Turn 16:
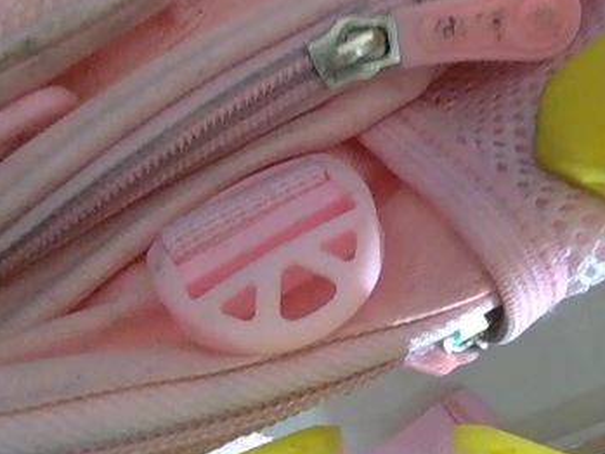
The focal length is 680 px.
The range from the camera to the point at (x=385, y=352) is 92 millimeters.
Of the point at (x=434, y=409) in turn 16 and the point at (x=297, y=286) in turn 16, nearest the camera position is the point at (x=297, y=286) in turn 16.
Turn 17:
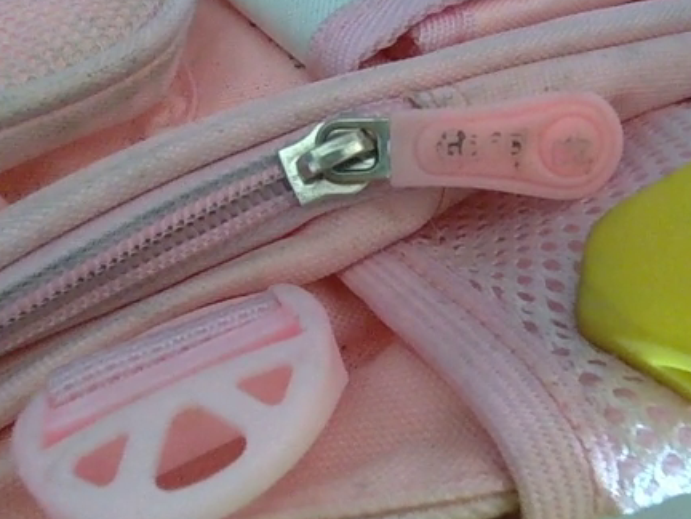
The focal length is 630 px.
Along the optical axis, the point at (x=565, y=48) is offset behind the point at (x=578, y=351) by 29 millimeters.
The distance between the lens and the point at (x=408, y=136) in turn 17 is 84 millimeters.
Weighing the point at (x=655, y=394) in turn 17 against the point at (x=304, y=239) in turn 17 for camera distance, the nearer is the point at (x=655, y=394) in turn 17.
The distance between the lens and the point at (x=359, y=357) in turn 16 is 92 millimeters.
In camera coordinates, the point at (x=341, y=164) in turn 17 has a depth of 85 millimeters.
